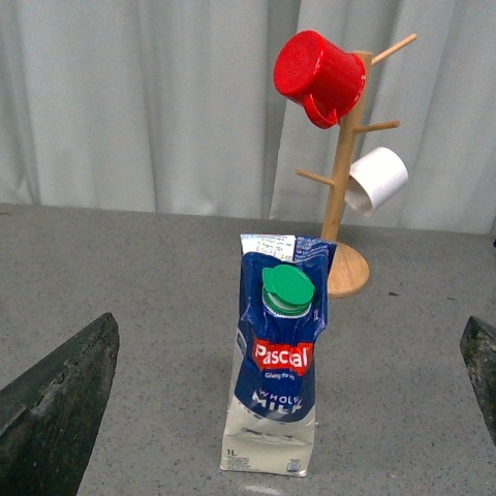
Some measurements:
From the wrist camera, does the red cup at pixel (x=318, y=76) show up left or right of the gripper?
right
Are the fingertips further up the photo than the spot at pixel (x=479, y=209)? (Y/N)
N
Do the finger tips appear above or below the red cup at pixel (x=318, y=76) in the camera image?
below
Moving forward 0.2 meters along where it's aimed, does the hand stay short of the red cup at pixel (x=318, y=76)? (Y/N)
Y
